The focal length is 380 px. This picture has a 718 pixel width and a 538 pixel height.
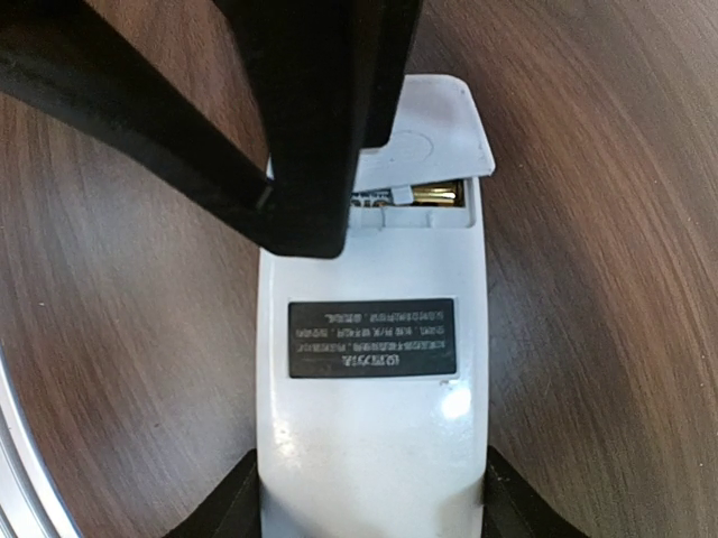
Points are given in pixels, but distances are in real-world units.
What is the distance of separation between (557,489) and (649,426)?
4.3 cm

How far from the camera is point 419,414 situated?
7.8 cm

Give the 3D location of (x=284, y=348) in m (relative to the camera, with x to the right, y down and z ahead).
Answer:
(-0.018, 0.018, 0.081)

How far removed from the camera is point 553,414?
0.332ft

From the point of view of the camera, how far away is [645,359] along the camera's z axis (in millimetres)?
105

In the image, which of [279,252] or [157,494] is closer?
[279,252]

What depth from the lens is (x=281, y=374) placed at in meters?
0.080

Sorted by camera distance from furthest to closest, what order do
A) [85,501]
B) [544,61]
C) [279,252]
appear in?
[544,61]
[85,501]
[279,252]

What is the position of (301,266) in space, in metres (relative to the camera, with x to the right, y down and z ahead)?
(-0.014, 0.000, 0.085)

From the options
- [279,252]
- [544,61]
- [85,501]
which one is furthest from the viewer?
[544,61]

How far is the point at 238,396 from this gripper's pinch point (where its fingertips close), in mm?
41

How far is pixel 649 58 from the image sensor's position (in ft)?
0.412

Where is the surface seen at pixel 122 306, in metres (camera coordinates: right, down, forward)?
(-0.072, 0.012, 0.098)

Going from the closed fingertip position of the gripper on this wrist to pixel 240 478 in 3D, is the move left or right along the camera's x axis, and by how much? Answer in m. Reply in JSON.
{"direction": "left", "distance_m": 0.031}

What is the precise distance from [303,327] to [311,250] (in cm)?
2.4

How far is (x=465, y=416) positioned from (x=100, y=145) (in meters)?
0.138

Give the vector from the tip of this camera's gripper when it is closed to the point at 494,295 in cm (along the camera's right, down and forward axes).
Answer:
(3.6, -4.6, 1.3)

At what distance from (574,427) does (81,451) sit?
160 millimetres

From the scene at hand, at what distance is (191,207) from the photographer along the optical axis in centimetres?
10.3

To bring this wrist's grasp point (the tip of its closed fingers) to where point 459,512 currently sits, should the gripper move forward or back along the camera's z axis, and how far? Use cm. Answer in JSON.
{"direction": "back", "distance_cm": 1.9}

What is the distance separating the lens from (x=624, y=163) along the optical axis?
115 mm

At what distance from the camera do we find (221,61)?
0.363 feet

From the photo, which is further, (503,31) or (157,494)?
(503,31)

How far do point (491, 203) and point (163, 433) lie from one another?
119mm

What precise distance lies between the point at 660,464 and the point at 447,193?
0.132 m

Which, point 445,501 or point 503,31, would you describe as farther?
point 503,31

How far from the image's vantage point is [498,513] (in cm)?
7.2
